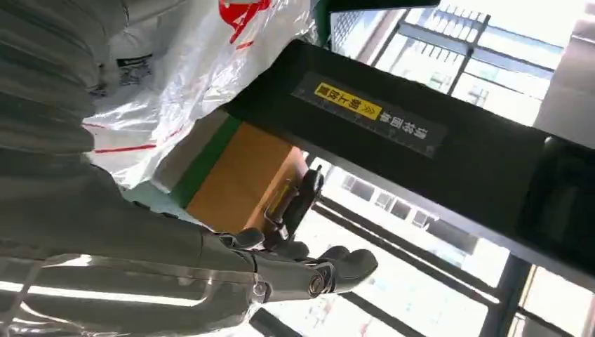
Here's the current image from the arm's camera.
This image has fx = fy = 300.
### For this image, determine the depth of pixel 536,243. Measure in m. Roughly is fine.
0.32 m

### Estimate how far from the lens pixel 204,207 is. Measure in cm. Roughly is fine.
53 cm

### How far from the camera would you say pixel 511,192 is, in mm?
341 mm

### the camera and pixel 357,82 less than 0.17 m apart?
No

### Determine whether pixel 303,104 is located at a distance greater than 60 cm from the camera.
No

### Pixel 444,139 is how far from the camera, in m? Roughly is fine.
0.37 m

